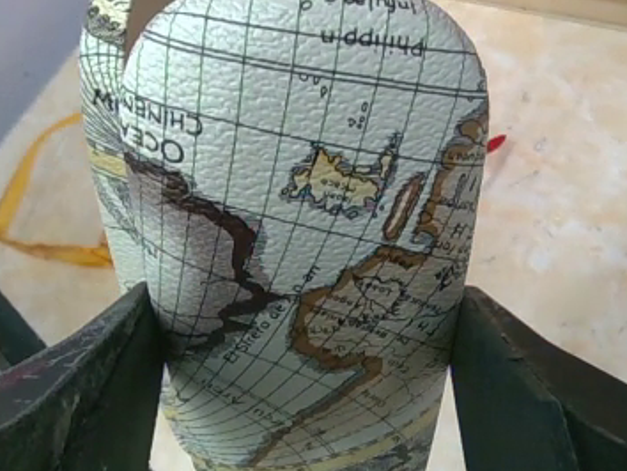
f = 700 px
In this image, the depth of the map-print case near (298, 216) is roughly 11.0 cm.
Weighing point (587, 121) against point (162, 301) for camera distance, the nearer is point (162, 301).
As the crow flies, the map-print case near (298, 216) to point (29, 250) is 56.3 cm.
The estimated distance from point (162, 301) to point (381, 195) is 4.6 cm.
Point (29, 250) sits deeper in the scene than point (381, 195), by 50.8 cm.
